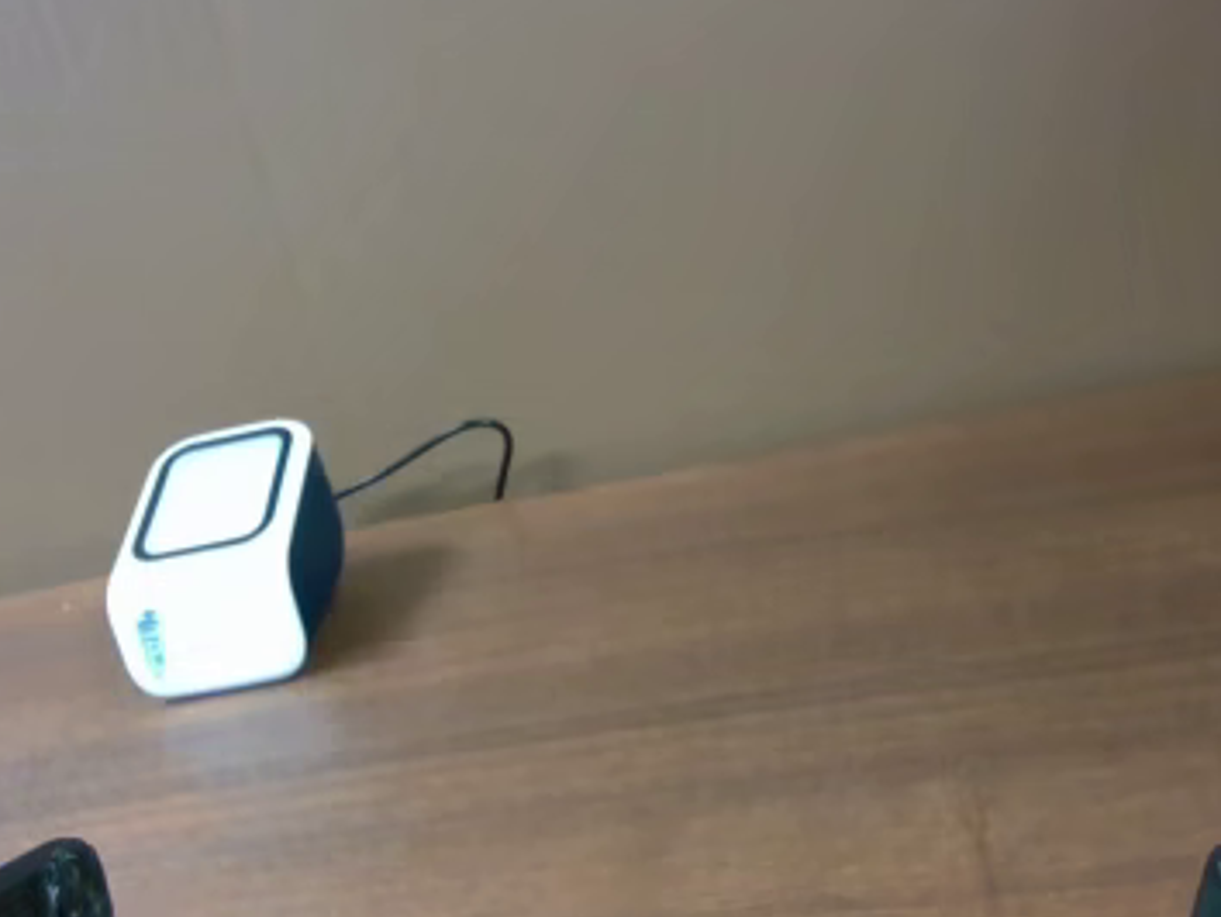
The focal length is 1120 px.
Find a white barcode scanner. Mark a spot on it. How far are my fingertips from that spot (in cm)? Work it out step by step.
Where the fingertips would meet: pixel (649, 897), depth ≈ 9.5 cm
White barcode scanner: pixel (229, 556), depth ≈ 50.7 cm
Ahead = object depth - fingertip depth = 50.7 - 9.5 = 41.2 cm
Right of the fingertips ≈ -19.1 cm
Down from the fingertips ≈ -0.3 cm
Total distance = √(ahead² + right² + down²) = √(41.2² + (-19.1)² + (-0.3)²) = 45.4 cm
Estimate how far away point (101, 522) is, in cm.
69.2
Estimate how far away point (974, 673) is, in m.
0.416
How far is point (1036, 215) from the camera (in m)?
0.590
